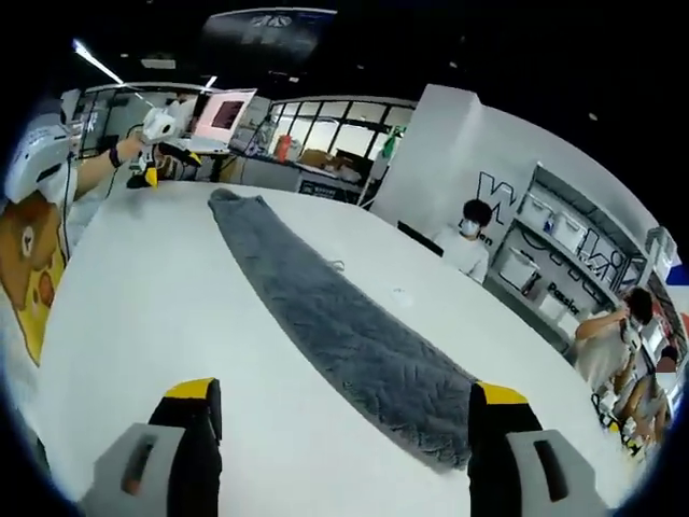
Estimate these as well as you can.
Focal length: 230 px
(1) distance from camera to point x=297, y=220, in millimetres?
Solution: 642 millimetres
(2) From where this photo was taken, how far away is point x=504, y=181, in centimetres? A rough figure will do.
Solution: 184 centimetres
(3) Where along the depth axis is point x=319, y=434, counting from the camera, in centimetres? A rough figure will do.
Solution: 16 centimetres
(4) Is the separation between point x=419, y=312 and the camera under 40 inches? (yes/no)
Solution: Yes
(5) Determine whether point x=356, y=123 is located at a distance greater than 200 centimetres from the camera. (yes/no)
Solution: Yes
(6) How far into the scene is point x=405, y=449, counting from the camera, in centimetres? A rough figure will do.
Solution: 17 centimetres
